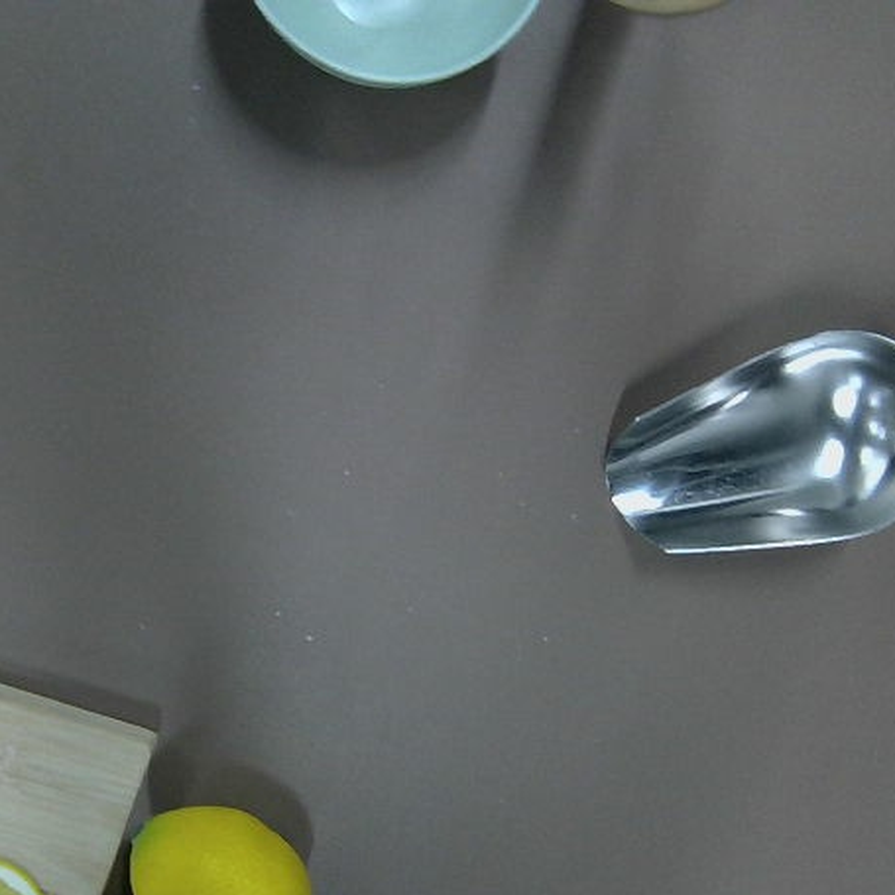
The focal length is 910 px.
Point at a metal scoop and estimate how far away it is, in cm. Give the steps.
Location: (813, 443)
Edge pixels: (785, 346), (833, 539)
Apparent span = √((833 − 785)² + (539 − 346)²) = 199 px
Actual span ≈ 9.5 cm
Distance from the camera = focal length × actual span / apparent span = 910 × 9.5 / 199 = 43.4 cm
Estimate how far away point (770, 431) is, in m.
0.431
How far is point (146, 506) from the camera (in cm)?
42.8
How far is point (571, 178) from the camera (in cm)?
43.1
